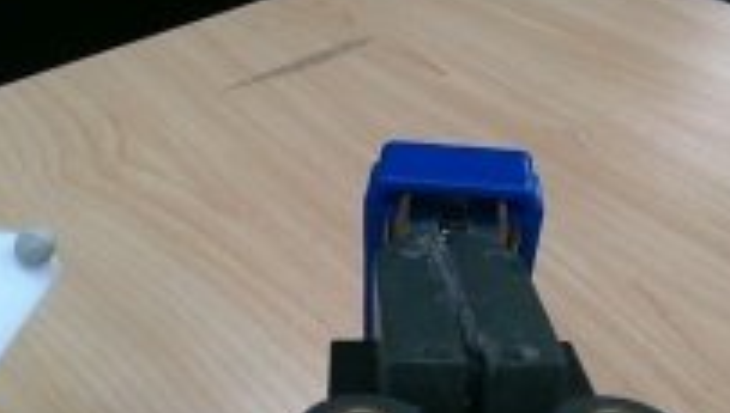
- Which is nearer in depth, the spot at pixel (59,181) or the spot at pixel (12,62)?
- The spot at pixel (59,181)
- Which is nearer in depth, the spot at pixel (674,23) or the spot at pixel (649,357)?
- The spot at pixel (649,357)
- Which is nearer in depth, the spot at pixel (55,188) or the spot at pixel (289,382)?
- The spot at pixel (289,382)
